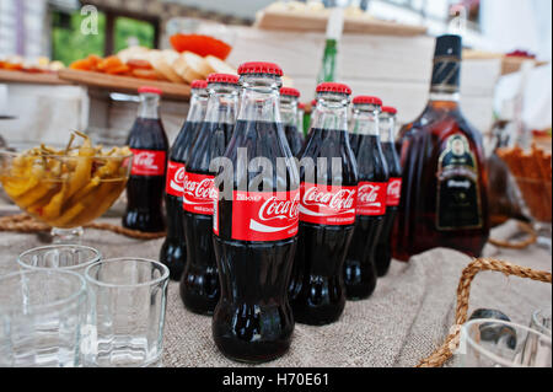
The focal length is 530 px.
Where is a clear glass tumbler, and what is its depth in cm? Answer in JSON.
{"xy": [125, 312], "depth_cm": 34.0}
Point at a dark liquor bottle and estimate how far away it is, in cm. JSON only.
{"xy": [441, 168], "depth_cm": 57.6}
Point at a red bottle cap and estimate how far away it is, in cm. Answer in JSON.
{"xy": [259, 68], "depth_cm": 35.2}
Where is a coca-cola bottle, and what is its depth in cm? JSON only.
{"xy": [257, 225], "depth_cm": 35.6}
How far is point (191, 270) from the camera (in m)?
0.43
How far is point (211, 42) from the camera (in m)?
0.69
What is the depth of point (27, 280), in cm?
33.0
